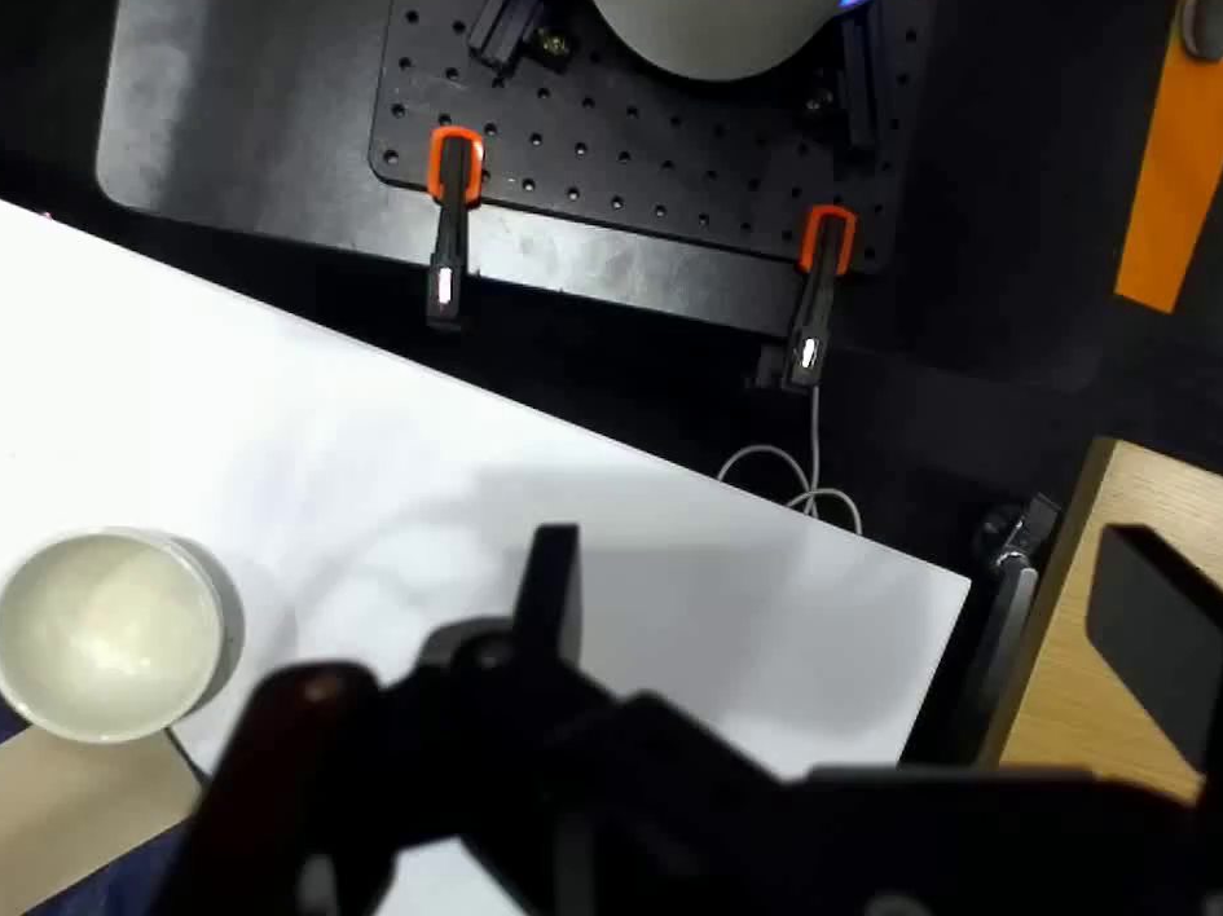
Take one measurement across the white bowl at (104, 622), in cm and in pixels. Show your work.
Real span ~ 12.5 cm
Edge pixels: (104, 529), (104, 741)
Span in the image = 741 - 529 = 212 px
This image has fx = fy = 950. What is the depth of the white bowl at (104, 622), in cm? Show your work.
Depth = focal length * real span / span in the image = 950 * 12.5 / 212 = 56.0 cm
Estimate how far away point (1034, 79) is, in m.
0.70
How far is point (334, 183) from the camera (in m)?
0.60
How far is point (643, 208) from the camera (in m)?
0.60
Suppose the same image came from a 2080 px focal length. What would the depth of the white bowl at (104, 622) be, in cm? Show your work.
Depth = focal length * real span / span in the image = 2080 * 12.5 / 212 = 122.6 cm
